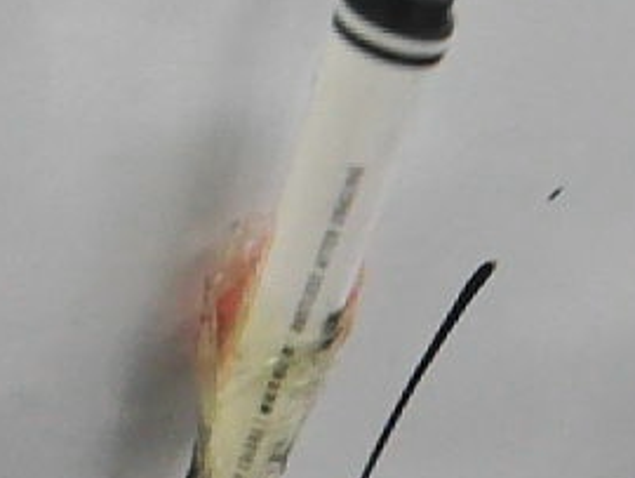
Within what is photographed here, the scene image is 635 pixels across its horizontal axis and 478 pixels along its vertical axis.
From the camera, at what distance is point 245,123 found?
177mm

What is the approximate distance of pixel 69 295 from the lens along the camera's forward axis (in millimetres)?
183

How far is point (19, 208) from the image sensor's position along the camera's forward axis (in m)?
0.169

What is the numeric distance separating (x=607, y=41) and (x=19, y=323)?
0.356ft

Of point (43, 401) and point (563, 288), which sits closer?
point (43, 401)

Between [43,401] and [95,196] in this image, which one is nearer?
[95,196]

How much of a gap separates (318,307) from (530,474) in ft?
0.468

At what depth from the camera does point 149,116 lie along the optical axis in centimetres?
16.8

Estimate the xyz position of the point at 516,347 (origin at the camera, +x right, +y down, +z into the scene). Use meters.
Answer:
(0.043, 0.024, 0.251)

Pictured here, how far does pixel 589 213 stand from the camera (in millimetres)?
230

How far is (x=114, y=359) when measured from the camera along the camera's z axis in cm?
19.7

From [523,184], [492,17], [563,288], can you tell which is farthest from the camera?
[563,288]

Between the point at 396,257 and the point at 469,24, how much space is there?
0.048 m

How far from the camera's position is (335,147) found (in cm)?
15.7

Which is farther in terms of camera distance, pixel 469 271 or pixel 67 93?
pixel 469 271

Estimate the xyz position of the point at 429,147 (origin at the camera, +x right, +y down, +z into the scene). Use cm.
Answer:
(1.9, -1.6, 19.8)

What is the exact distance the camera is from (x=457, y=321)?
0.235 m

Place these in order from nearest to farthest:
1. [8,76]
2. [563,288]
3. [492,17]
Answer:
[8,76] → [492,17] → [563,288]

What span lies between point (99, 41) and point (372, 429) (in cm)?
11.9

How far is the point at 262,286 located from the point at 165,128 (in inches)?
1.08

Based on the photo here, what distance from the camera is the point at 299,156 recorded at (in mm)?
162

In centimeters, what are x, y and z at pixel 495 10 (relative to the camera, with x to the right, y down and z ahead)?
(2.8, -3.6, 18.4)

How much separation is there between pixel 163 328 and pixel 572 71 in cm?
8.3
